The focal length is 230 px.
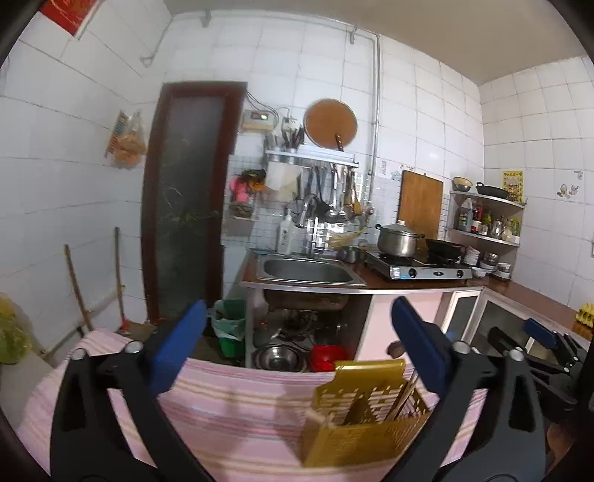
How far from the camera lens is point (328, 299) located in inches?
42.51

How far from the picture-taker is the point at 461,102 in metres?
1.53

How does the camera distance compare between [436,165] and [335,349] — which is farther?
[436,165]

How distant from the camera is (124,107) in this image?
43.13 inches

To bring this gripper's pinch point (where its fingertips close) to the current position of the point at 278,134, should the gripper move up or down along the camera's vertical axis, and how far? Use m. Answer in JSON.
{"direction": "up", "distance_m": 0.681}

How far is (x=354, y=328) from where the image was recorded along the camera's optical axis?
1.15 metres

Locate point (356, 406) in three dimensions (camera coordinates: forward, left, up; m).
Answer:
(0.267, -0.090, -0.256)

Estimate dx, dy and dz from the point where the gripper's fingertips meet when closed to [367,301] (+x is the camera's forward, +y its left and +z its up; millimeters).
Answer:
(945, -351, -293)

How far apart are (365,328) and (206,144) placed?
146.9 centimetres

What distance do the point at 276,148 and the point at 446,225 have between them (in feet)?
4.99

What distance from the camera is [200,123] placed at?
4.331 ft

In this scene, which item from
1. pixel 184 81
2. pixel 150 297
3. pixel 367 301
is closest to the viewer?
pixel 367 301

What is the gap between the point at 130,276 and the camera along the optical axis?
55.53 inches

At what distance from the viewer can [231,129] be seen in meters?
1.34

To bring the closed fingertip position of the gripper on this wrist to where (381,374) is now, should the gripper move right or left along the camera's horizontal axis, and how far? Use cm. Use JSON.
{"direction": "right", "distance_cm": 11.7}

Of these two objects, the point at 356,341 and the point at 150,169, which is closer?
the point at 356,341

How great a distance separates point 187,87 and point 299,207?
119.9cm

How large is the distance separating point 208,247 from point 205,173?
1.628 ft

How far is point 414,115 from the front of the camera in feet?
4.87

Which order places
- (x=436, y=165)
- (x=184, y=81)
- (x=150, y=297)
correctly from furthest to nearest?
1. (x=436, y=165)
2. (x=150, y=297)
3. (x=184, y=81)

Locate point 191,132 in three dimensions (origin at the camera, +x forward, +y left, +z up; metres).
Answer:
(1.323, 0.715, 0.705)

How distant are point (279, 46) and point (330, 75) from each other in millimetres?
455

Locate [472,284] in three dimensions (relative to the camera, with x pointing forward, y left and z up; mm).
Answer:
(1172, -1169, -320)

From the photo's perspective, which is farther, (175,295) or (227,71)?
(175,295)

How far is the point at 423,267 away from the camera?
114.8 centimetres

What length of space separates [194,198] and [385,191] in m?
1.32

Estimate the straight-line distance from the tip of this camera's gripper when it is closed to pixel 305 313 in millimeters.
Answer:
1334
